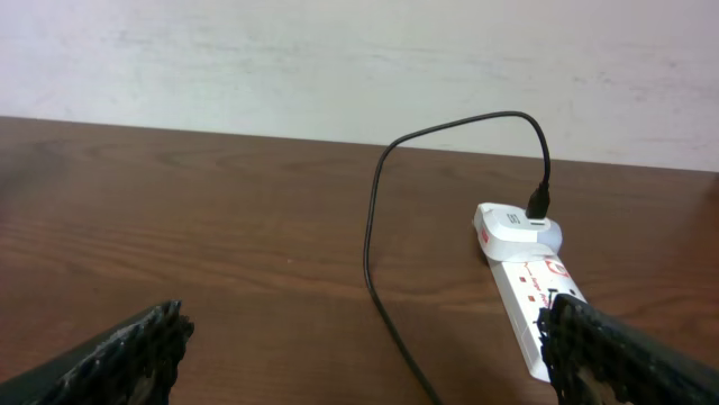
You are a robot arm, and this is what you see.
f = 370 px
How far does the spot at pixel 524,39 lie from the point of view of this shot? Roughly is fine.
~52 cm.
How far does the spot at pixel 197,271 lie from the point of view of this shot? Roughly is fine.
~34 cm.
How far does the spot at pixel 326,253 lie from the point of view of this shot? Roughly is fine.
~37 cm.
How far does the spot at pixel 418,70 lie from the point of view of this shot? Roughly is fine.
~55 cm.
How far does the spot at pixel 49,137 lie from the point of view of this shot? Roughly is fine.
~57 cm.
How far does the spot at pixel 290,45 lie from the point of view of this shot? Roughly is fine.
~54 cm.
